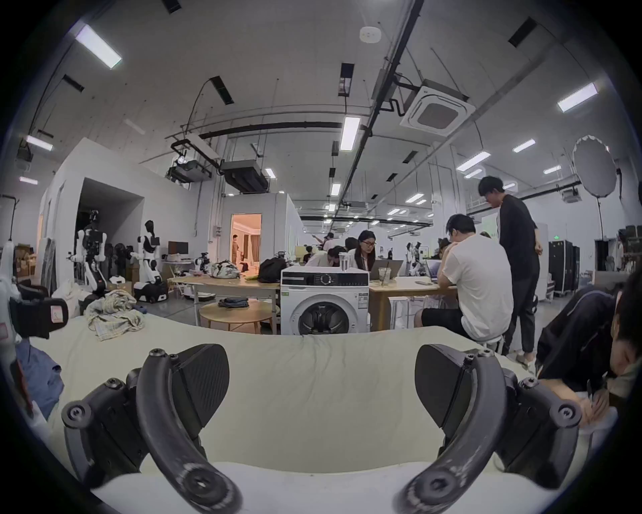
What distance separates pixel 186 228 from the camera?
4.981 metres

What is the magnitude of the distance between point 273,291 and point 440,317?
1189 mm

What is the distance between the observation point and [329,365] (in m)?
0.572

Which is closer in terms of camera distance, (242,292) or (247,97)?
(242,292)

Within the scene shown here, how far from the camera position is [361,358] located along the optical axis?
24.15 inches

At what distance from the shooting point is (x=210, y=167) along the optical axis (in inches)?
200.84

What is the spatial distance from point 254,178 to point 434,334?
560.6cm

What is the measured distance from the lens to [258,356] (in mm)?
603

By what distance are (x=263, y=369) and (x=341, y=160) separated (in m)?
8.188

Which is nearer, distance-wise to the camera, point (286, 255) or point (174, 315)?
point (174, 315)

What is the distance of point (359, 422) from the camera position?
1.012ft

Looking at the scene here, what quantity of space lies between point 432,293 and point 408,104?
9.627ft

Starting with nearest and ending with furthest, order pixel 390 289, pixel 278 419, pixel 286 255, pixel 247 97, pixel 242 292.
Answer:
pixel 278 419
pixel 390 289
pixel 242 292
pixel 247 97
pixel 286 255

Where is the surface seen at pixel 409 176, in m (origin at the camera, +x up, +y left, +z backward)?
(3.259, -3.585, -6.708)

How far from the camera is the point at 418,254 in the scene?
587.8 cm

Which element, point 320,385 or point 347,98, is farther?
point 347,98

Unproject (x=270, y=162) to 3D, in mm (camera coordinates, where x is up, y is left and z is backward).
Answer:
(4075, 2183, -7385)

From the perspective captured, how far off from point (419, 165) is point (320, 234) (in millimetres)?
4980

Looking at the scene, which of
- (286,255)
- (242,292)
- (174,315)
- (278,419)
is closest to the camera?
(278,419)

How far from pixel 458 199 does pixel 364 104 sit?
437.1 cm

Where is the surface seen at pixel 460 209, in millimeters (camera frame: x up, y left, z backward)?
(1618, -4755, -5202)

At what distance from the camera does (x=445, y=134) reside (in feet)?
8.448

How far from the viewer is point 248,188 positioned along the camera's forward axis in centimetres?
558.6
